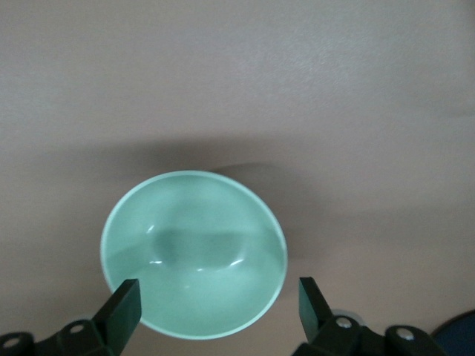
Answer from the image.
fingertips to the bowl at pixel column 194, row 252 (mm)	95
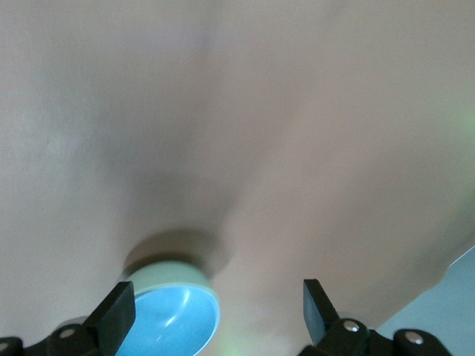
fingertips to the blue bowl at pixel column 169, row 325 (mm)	294
